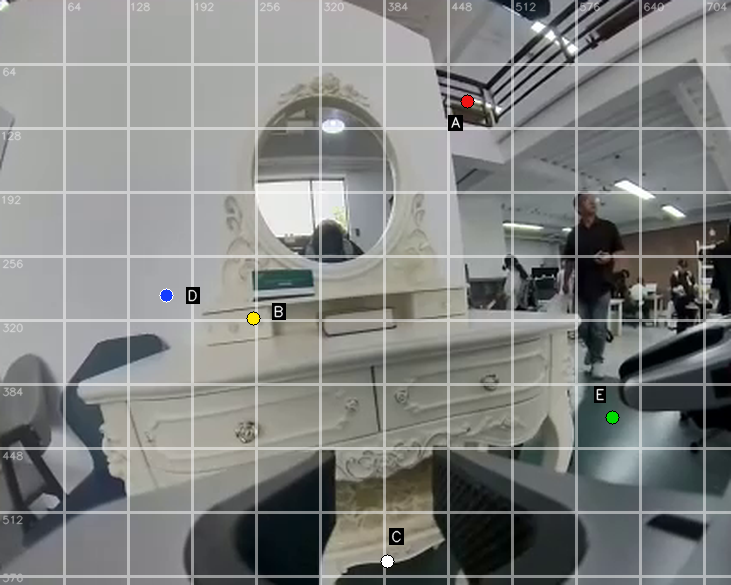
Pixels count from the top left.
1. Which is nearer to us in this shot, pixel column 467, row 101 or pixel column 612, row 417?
Pixel column 612, row 417, I think.
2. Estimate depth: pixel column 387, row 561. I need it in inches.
12.8 inches, roughly.
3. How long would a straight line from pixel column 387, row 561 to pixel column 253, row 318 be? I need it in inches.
Close to 22.9 inches.
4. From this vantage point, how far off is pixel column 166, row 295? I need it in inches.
It's 24.1 inches away.
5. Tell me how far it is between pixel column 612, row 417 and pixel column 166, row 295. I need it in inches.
Close to 88.9 inches.
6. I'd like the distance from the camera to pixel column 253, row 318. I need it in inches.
It's 22.3 inches away.
